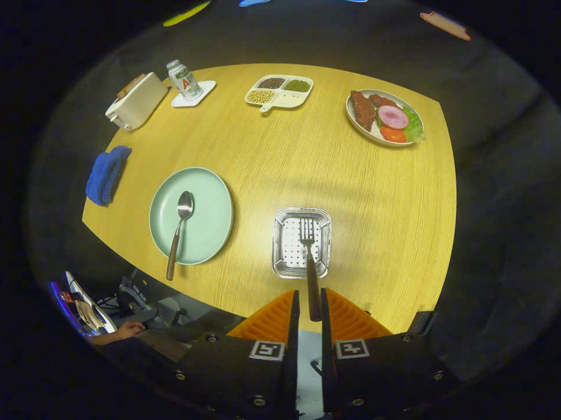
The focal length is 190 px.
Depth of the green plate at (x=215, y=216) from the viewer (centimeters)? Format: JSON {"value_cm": 35.3}
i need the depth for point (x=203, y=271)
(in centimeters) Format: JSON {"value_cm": 33.9}
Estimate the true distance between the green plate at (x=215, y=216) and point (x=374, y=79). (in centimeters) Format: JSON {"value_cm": 63.6}
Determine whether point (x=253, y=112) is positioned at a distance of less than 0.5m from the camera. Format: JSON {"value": true}
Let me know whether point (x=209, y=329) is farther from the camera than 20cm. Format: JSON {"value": true}
